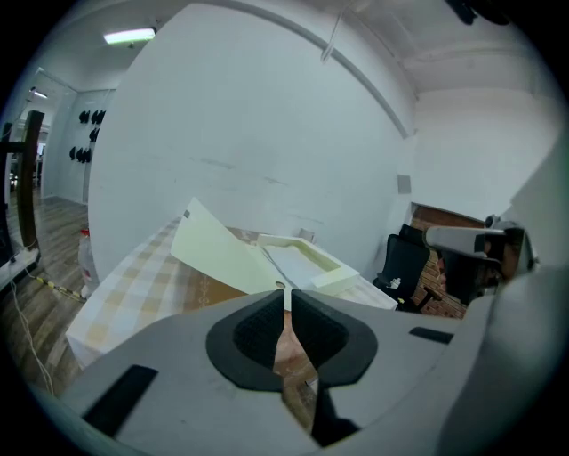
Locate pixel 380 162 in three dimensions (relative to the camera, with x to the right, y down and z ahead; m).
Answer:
(0.820, -0.558, 0.975)

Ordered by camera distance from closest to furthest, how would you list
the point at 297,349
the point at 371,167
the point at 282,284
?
the point at 297,349
the point at 282,284
the point at 371,167

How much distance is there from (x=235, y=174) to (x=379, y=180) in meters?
1.17

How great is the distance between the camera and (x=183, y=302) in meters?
0.18

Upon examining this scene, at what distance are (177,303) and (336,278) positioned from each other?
35.6 centimetres

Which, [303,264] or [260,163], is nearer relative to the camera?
[303,264]

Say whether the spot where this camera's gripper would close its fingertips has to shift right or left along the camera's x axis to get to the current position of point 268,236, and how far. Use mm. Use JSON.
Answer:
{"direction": "left", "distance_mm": 79}

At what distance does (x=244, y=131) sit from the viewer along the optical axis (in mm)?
542

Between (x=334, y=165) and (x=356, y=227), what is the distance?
21.69 inches

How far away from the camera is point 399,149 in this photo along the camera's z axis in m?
1.07

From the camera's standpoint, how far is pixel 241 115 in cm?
51.0

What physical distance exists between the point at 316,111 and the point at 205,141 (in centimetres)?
63.2

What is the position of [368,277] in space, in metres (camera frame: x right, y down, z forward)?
(1.000, 0.628, 1.433)

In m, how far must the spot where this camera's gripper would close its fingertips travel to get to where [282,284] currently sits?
0.25

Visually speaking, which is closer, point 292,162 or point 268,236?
point 268,236

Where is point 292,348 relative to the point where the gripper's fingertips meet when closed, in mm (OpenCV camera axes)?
(2, 144, 62)

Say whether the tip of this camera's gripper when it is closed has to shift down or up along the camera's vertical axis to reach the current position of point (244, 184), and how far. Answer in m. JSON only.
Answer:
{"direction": "up", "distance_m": 0.254}

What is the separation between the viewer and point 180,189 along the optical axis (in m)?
0.50

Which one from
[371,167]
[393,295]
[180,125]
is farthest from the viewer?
[393,295]

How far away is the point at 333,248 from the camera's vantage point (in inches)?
39.54

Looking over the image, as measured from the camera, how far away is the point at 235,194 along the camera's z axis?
61.6cm

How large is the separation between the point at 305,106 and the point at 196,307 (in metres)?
0.95

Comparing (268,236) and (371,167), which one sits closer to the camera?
(268,236)

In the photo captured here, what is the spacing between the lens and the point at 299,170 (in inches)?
27.98

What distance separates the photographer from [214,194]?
57.6 cm

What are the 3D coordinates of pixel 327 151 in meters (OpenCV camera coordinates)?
(0.252, -0.456, 0.746)

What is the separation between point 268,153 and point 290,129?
18.3 cm
